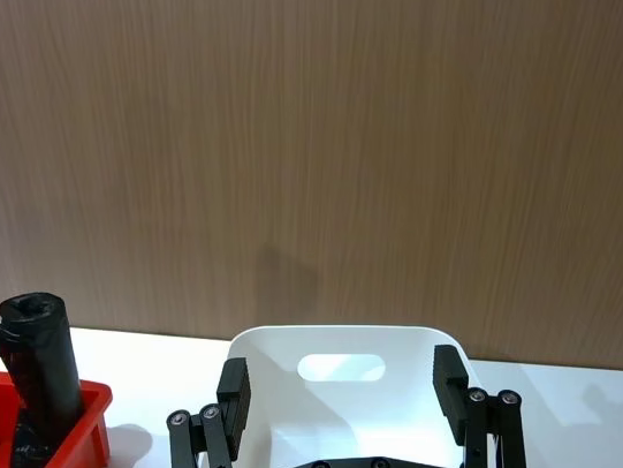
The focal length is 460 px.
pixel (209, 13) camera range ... 41.7 centimetres
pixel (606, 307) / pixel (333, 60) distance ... 40.4 centimetres
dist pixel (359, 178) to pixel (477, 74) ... 14.9 centimetres
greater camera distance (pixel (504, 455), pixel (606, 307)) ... pixel (606, 307)
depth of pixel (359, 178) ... 46.6 centimetres
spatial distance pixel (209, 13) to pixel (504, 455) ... 42.4 centimetres
